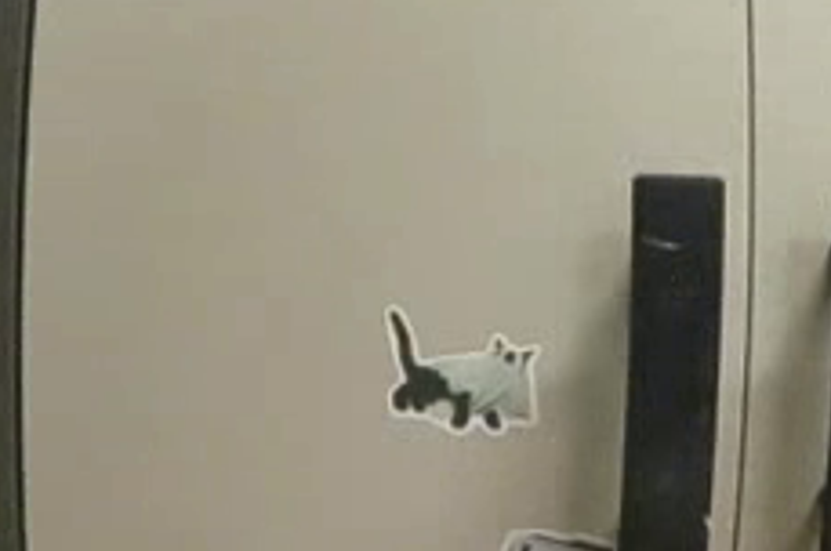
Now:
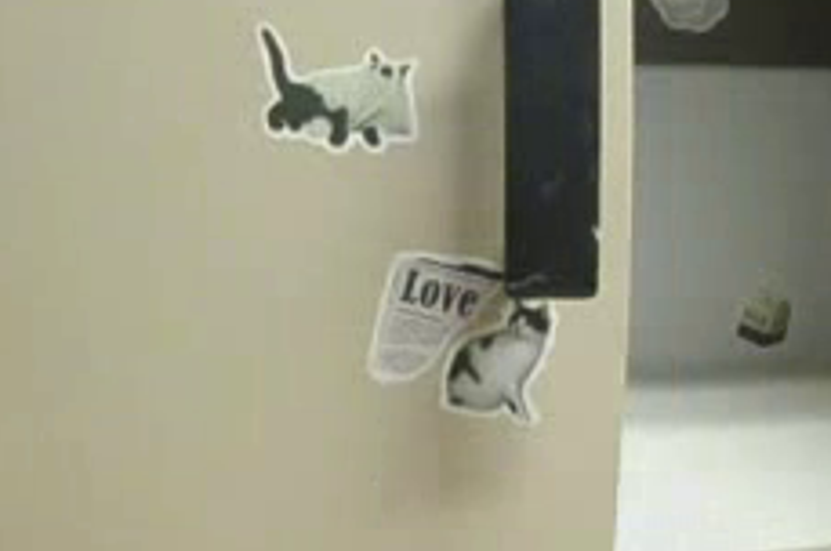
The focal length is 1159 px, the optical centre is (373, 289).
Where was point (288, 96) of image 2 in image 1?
[414, 378]
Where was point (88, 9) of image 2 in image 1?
[221, 275]
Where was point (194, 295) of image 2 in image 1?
out of view
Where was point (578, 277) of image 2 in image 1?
out of view
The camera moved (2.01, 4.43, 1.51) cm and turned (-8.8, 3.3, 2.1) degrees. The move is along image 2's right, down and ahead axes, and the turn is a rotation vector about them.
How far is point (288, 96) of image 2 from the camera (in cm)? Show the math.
In image 1: (414, 378)
Lens distortion: too large to triangulate
Depth by eye ≈ 38.9 cm
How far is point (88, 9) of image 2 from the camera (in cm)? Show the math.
In image 1: (221, 275)
Lens distortion: too large to triangulate
Depth by eye ≈ 37.9 cm
